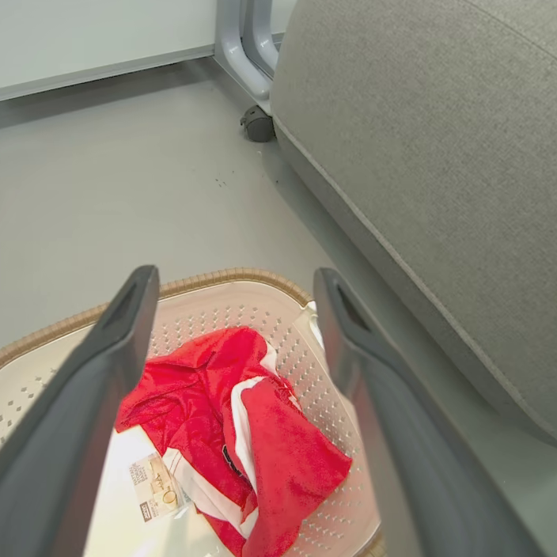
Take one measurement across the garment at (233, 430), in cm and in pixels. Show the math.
True span ~ 18.9 cm
Opposite edges: (165, 357), (310, 513)
Span in pixels = sqrt((310 - 165)**2 + (513 - 357)**2) = 213 px
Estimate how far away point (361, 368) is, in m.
0.075
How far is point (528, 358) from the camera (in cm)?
31.7
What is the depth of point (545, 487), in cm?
40.6
